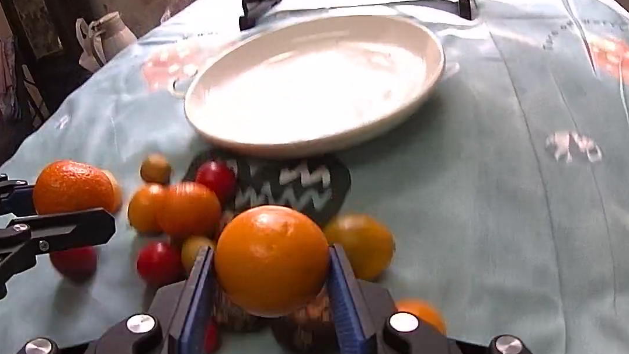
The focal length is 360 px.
(1) With the camera as the reference point, is the white plate @ (322, 84) closer or farther than the small orange @ (270, 259)?
Solution: farther
(2) Compared with the smaller orange citrus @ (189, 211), is the white plate @ (322, 84) further right or left in the photo?
Solution: right
(3) Ignoring left and right, is the smaller orange citrus up or down from the white plate @ (322, 84) in the picture?
Solution: down
(4) If the robot picked up the small orange @ (270, 259) and carried it to the smaller orange citrus, would that object end up farther from the camera or closer to it than where it started?
Solution: farther
